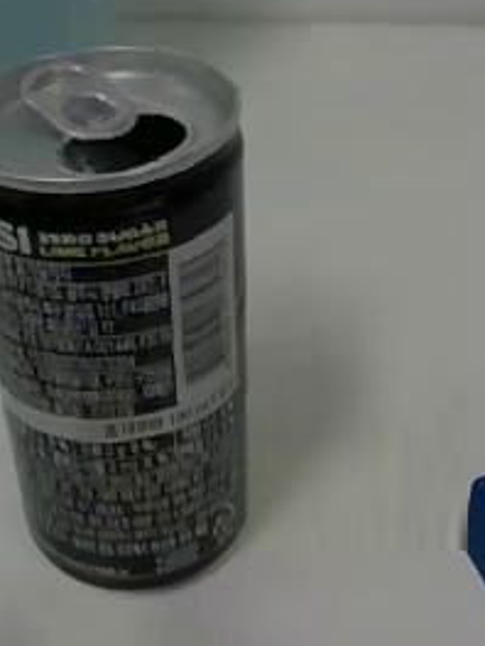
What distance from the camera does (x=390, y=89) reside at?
15.81 inches

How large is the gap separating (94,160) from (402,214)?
0.615ft

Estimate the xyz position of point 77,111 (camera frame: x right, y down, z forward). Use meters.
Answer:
(-0.029, -0.037, 0.166)

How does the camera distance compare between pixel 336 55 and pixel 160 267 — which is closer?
pixel 160 267

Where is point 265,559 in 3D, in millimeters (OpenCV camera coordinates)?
(4, 51, 218)

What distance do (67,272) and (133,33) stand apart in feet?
1.100

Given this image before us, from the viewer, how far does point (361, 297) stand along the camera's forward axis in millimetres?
292

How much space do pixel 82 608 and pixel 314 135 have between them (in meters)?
0.221

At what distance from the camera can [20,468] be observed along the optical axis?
7.87 inches

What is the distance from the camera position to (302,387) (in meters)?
0.262

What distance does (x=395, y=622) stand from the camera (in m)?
0.206

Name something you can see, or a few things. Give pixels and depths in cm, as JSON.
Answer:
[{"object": "can", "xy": [101, 324], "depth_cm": 16.0}]

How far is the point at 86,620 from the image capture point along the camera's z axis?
205mm

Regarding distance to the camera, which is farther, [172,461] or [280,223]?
[280,223]

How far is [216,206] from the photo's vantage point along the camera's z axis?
0.521 feet

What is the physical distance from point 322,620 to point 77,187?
11.0 centimetres

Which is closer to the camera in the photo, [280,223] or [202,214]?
[202,214]

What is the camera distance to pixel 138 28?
0.465m
